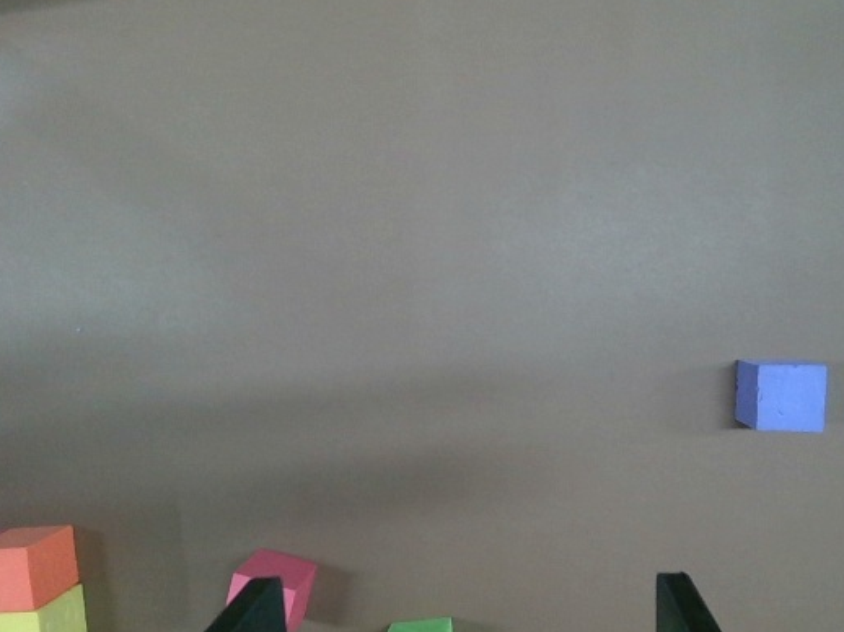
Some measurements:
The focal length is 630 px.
Question: am i left of the purple cube at pixel (782, 395)
Answer: yes

Question: Going 20 centimetres along the direction the fingers point: short of the purple cube at pixel (782, 395) still?
Answer: yes

